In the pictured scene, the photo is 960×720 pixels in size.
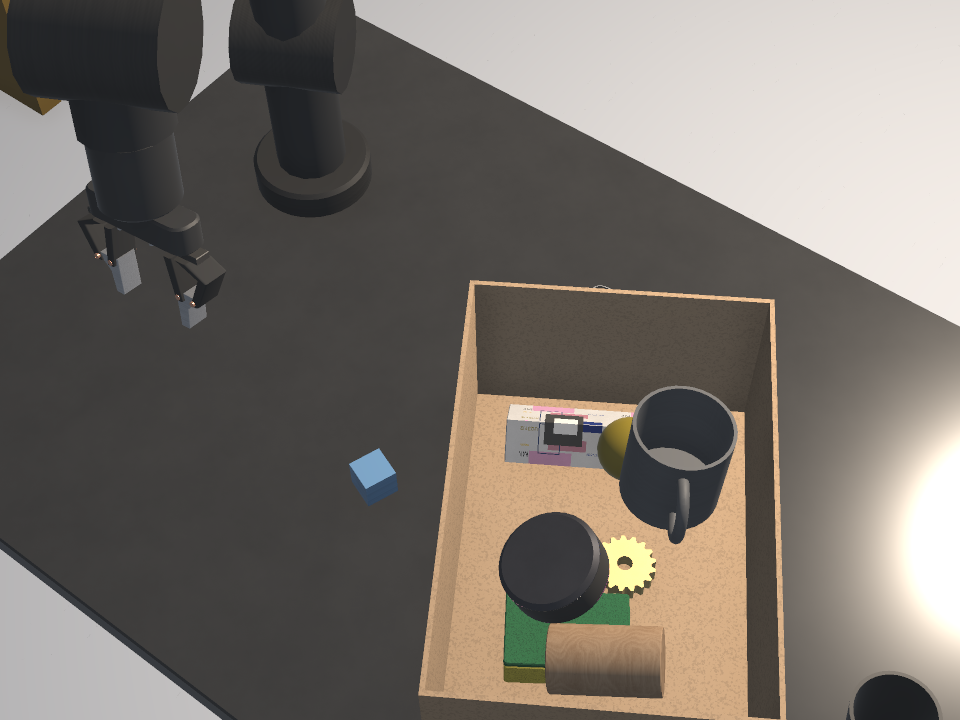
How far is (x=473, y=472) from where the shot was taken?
1358 mm

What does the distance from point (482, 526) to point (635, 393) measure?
19.4cm

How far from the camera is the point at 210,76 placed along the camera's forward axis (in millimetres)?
2590

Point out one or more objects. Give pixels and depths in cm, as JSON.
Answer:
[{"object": "can", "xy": [554, 567], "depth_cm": 116.9}, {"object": "cylinder", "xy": [605, 660], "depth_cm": 114.4}]

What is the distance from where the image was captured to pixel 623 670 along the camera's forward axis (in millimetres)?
1141

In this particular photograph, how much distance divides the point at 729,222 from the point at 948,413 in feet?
0.985

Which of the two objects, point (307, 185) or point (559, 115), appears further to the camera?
point (559, 115)

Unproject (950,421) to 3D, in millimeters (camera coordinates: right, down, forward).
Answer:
(440, 58, 1386)

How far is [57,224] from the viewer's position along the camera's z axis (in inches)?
60.84

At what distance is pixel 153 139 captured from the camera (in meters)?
1.014

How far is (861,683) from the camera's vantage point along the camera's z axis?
44.21 inches

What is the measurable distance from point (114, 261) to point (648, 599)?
53.2 cm

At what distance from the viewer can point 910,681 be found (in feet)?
3.695

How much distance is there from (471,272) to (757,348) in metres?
0.327

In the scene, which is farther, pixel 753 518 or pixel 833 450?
pixel 833 450

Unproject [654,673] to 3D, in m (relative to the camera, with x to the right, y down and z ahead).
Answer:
(0.134, 0.241, 1.137)

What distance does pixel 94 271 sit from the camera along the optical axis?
1.508m

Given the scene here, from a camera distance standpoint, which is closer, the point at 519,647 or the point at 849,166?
the point at 519,647
